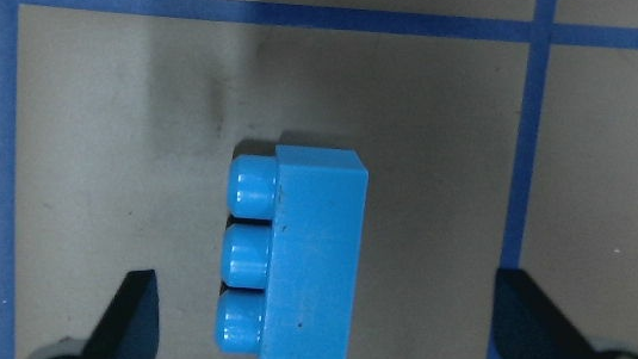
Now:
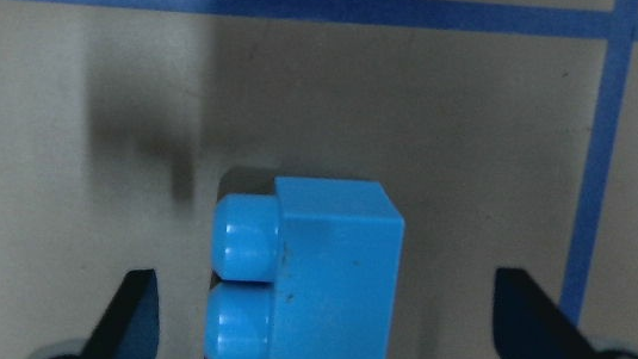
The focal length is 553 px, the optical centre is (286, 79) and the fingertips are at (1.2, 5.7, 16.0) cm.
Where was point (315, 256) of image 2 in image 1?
[302, 197]
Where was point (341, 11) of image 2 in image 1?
[324, 20]
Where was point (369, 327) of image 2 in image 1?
[342, 253]
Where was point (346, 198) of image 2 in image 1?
[326, 157]
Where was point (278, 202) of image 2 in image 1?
[276, 160]
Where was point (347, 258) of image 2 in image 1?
[326, 199]
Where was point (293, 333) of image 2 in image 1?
[286, 256]
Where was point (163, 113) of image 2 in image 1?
[194, 96]
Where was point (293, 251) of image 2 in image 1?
[286, 193]
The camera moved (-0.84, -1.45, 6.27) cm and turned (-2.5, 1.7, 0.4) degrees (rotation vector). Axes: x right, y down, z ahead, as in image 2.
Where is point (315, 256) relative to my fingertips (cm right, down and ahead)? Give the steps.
Match in image 1: (302, 197)
Lens distortion: small
With the camera's turn undone = (302, 197) rotated by (2.5, -1.7, -0.4) degrees = (286, 172)
Disparity in y = 172 − 256 = -84 px
Pixels from centre = 172 − 79 = 93 px
Depth = (focal length × move down − pixels from centre × move ahead) ÷ disparity = (553 × (-1.45) − 93 × 6.27) ÷ (-84) = (-801.85 − 583.11) ÷ (-84) = -1384.96 ÷ (-84) = 16.5 cm
Right of the camera = (x − centre x) × depth ÷ focal length = (315 − 286) × 16.5 ÷ 553 = 0.9 cm
Down from the camera = (y − centre y) × depth ÷ focal length = (256 − 79) × 16.5 ÷ 553 = 5.3 cm
Offset = (right, down, depth) − fingertips = (0.9, 5.3, 16.5) − (1.2, 5.7, 16.0) = (-0.3, -0.4, 0.5) cm
Would closing now pinch that exact spot? yes
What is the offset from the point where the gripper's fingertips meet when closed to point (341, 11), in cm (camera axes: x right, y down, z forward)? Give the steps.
Match in image 1: (324, 20)
Lens distortion: small
With the camera's turn undone = (324, 20) rotated by (2.5, -1.7, -0.4) degrees = (307, -5)
Disparity in x = 307 − 341 = -34 px
Pixels from centre = 307 − 286 = 21 px
Depth = (focal length × move right − pixels from centre × move ahead) ÷ disparity = (553 × (-0.84) − 21 × 6.27) ÷ (-34) = (-464.52 − 131.67) ÷ (-34) = -596.19 ÷ (-34) = 17.5 cm
Right of the camera = (x − centre x) × depth ÷ focal length = (341 − 286) × 17.5 ÷ 553 = 1.7 cm
Down from the camera = (y − centre y) × depth ÷ focal length = (11 − 79) × 17.5 ÷ 553 = -2.2 cm
Offset = (right, down, depth) − fingertips = (1.7, -2.2, 17.5) − (1.2, 5.7, 16.0) = (0.5, -7.9, 1.5) cm
Would closing now pinch that exact spot? no
